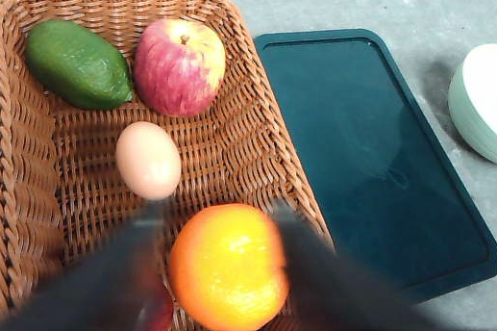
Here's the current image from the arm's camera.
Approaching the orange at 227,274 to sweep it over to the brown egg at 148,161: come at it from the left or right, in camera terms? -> Right
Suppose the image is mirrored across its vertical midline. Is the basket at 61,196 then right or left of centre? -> Right
